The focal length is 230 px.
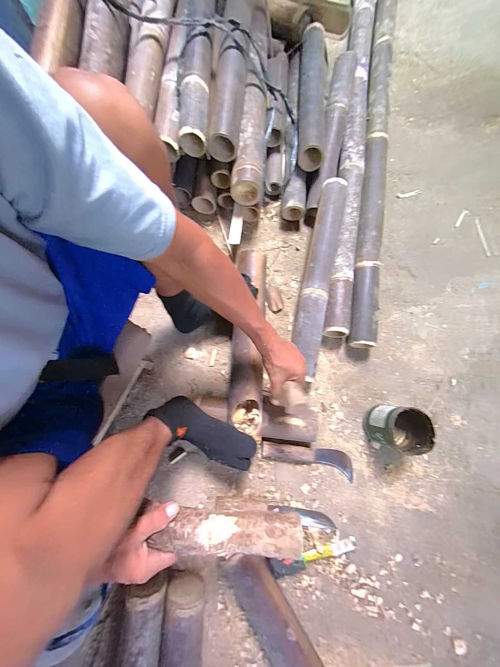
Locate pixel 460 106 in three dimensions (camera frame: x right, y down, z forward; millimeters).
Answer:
(748, -804, 833)

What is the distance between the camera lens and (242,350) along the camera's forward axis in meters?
0.557

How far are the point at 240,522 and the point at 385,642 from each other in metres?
0.578

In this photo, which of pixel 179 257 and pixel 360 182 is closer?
pixel 179 257

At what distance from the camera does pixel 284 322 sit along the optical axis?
0.675m

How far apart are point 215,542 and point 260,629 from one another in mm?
369

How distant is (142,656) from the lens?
1.484ft

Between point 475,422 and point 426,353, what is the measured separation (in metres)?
0.206

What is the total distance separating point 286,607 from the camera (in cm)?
48.8

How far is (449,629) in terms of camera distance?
529 mm

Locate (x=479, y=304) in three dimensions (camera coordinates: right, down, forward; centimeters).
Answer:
(66.5, -8.3, 68.2)

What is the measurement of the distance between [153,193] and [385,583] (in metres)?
0.884

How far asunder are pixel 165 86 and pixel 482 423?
1.179m

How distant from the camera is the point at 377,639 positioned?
52.6 centimetres

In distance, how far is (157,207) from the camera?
242mm

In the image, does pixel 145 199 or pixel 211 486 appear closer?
pixel 145 199

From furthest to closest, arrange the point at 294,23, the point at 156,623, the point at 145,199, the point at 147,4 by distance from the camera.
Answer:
the point at 294,23 > the point at 147,4 > the point at 156,623 > the point at 145,199

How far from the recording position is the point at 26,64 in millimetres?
141

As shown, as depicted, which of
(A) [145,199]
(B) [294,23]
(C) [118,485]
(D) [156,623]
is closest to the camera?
(A) [145,199]

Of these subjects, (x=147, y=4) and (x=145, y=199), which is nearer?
(x=145, y=199)

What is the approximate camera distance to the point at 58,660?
49.0 centimetres

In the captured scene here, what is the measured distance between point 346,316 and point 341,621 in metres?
0.697

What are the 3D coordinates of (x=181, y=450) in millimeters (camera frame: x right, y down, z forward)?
(-174, 297, 598)
